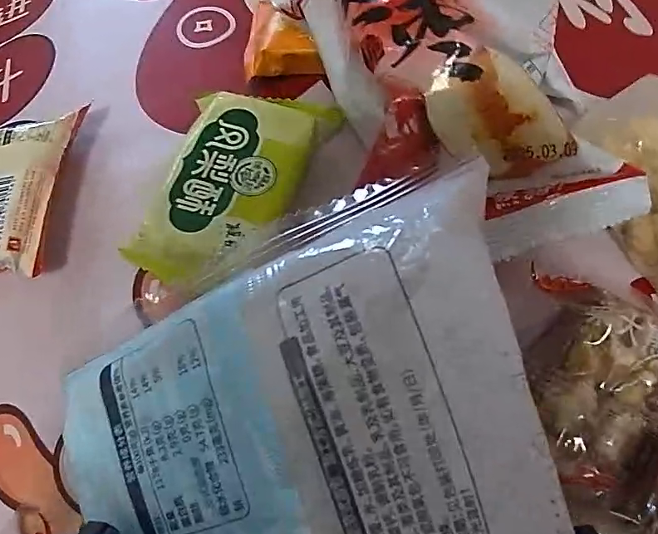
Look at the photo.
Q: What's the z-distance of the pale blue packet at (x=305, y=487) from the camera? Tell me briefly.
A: I'd estimate 3.4 inches.
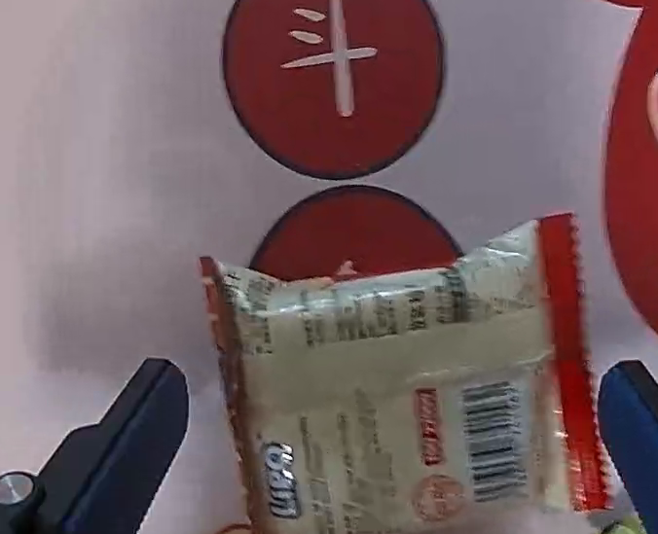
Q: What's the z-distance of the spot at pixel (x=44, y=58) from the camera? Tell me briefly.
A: I'd estimate 5.4 inches.
